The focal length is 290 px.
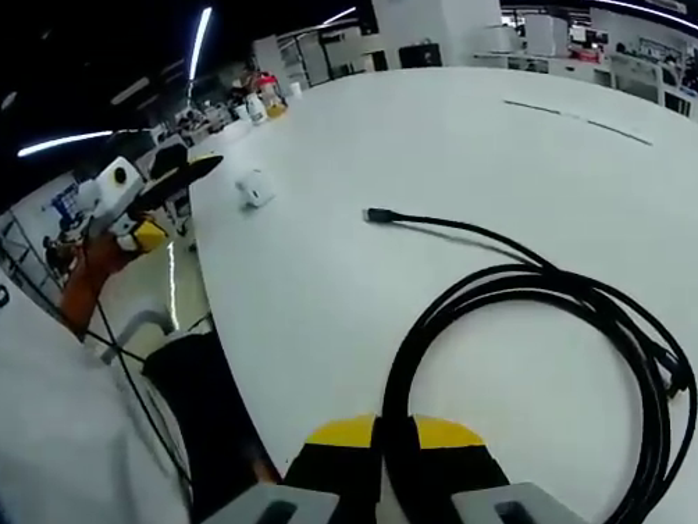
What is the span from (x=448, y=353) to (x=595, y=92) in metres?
0.902

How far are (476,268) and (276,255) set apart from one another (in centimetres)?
16.5

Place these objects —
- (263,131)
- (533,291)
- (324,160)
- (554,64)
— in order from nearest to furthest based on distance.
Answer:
1. (533,291)
2. (324,160)
3. (263,131)
4. (554,64)

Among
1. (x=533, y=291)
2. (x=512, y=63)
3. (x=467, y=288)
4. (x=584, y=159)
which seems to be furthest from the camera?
(x=512, y=63)

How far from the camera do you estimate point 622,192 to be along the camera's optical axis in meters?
0.182

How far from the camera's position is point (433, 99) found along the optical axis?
56.4cm

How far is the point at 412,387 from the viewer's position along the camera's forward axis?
0.423ft

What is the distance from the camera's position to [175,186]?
0.351m

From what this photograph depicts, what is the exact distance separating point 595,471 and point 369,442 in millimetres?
100

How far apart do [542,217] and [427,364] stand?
14.9 cm

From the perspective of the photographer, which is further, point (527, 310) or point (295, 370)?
point (295, 370)

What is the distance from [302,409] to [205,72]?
273.83 inches

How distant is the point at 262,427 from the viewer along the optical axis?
135mm

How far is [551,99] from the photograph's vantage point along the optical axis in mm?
451

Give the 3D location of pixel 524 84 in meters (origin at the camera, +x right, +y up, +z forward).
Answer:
(0.457, 0.518, 0.600)

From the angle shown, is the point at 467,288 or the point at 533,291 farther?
the point at 467,288

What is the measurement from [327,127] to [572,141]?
458mm

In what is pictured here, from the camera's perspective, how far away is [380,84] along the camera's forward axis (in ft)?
3.178

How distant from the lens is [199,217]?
1.351 ft

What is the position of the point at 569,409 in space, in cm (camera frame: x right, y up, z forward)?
(9.6, -6.4, 9.1)

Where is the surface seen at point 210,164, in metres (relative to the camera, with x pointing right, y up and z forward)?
(-0.204, 0.143, 0.378)

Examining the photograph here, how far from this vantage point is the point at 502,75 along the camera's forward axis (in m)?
0.742

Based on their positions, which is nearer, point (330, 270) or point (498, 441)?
point (498, 441)
